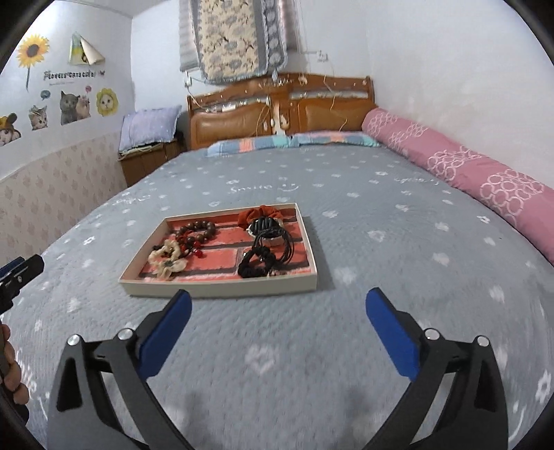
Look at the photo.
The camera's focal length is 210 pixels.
From where the camera is, is the spot at x=328, y=302 the more distant one compared to the spot at x=355, y=182? Return JSON.
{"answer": false}
From the spot at x=224, y=363, how far is the spot at x=448, y=293 (inches)? Return JSON.
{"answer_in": 12.9}
The spot at x=448, y=293 or the spot at x=224, y=363: which one is nearer the camera? Return JSON.
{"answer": "spot at x=224, y=363"}
The spot at x=182, y=146 from the spot at x=355, y=182, distance (inches)? Return JSON.
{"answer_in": 70.7}
Camera-wise, the spot at x=209, y=306 or the spot at x=255, y=110, which is closer? Return JSON.
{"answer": "spot at x=209, y=306"}
Need depth of the spot at x=182, y=146 from the camera. Answer in inches. Return JSON.
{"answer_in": 72.9}
I need the actual distance from the spot at x=328, y=302 to the spot at x=209, y=306, not the on-screen one. Answer in inches. Return JSON.
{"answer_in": 6.7}
